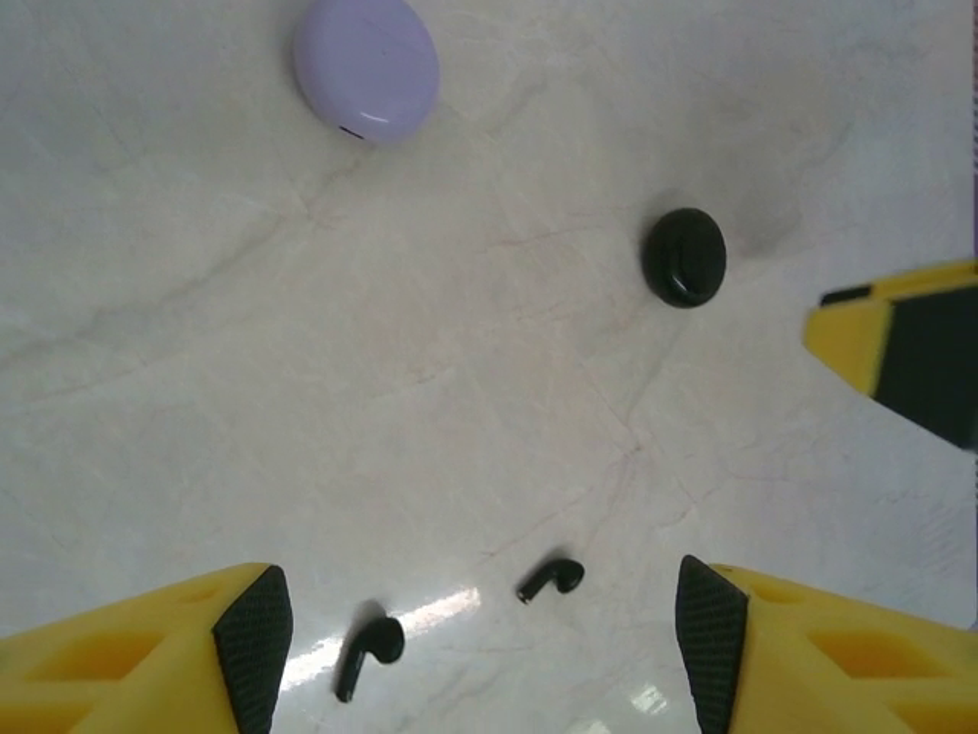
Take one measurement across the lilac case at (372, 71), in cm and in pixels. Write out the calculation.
Actual size ≈ 4.9 cm
Edges: (295, 71), (437, 71)
Apparent size = 437 - 295 = 142 px
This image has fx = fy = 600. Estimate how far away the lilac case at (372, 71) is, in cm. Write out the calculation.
Depth = focal length * actual size / apparent size = 600 * 4.9 / 142 = 20.7 cm
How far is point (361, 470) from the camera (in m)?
0.215
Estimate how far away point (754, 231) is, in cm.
35.0
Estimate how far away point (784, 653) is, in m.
0.064
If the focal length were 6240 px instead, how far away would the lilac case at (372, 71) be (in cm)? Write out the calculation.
Depth = focal length * actual size / apparent size = 6240 * 4.9 / 142 = 215.3 cm
